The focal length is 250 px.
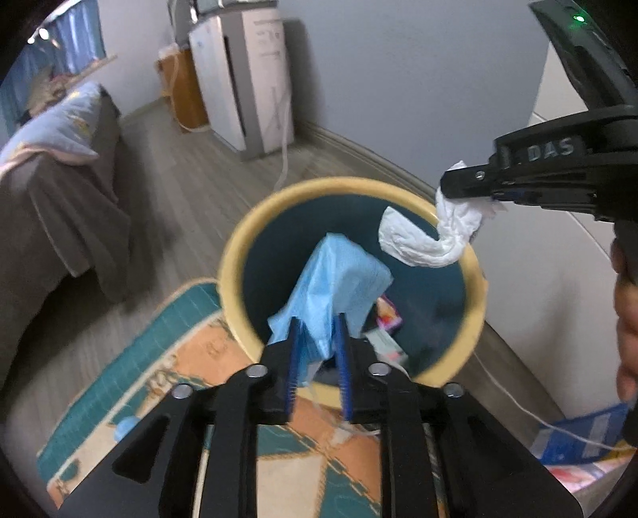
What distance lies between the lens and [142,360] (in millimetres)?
187

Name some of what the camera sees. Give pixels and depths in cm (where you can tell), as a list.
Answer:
- yellow-rimmed teal bin [231,279]: 20.7 cm
- blue face mask [342,279]
- bed [60,191]
- white appliance [243,80]: 59.0 cm
- blue packet [579,430]
- crumpled white tissue [422,243]: 15.4 cm

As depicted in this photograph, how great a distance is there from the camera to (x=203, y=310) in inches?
8.99

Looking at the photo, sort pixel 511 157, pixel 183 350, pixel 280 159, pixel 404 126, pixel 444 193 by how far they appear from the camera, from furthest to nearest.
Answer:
pixel 280 159, pixel 404 126, pixel 183 350, pixel 444 193, pixel 511 157

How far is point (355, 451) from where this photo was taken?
0.150 metres

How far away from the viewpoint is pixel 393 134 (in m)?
0.583

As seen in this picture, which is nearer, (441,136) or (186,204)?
(441,136)

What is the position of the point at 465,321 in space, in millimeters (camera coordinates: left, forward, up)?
(-132, 191, -53)

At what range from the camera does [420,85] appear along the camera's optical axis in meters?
0.421

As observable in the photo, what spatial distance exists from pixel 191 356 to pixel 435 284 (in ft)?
0.932

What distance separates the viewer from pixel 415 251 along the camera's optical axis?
0.527ft

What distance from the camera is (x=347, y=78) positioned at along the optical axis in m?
0.565

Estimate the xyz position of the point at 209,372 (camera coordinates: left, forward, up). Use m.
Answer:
(0.100, 0.191, -0.099)

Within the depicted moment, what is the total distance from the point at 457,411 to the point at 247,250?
0.731ft

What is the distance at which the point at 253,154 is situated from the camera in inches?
32.25

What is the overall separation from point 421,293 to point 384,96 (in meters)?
0.520

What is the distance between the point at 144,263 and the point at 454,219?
2.370ft

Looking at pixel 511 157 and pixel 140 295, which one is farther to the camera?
pixel 140 295
